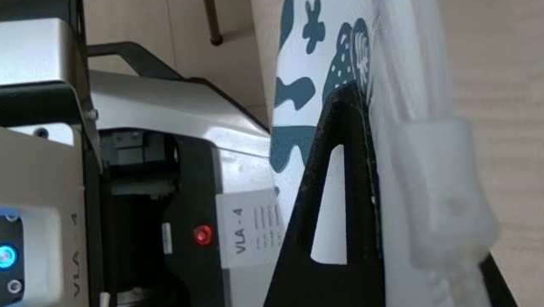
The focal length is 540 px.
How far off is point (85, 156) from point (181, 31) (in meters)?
0.707

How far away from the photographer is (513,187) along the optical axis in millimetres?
258

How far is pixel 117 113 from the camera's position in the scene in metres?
0.822

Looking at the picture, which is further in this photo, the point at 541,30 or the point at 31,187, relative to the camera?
the point at 31,187

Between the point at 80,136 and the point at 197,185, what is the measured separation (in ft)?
1.193

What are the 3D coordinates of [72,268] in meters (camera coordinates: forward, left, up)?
(0.412, 0.143, -0.082)

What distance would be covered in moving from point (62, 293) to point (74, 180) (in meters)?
0.085

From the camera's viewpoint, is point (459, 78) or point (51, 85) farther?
point (51, 85)

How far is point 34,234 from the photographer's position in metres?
0.398

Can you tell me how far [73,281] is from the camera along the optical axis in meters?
0.414

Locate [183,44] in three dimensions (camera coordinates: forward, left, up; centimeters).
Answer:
(111.5, 17.8, 22.5)

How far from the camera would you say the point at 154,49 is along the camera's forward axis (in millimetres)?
1121

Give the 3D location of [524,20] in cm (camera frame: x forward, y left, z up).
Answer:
(27.0, -13.4, 7.0)

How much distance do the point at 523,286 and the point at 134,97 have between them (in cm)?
67.4

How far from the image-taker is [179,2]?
1.131 metres

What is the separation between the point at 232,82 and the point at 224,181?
343 mm

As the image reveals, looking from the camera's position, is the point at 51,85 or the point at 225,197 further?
the point at 225,197

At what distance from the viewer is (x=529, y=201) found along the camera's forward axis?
0.257m

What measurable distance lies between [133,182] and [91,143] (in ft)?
1.379

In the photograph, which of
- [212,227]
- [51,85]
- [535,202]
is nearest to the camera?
[535,202]

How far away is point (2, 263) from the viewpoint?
0.447 m

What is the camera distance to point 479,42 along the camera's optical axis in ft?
0.887

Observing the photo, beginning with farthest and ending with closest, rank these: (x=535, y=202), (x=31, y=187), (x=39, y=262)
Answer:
(x=39, y=262)
(x=31, y=187)
(x=535, y=202)
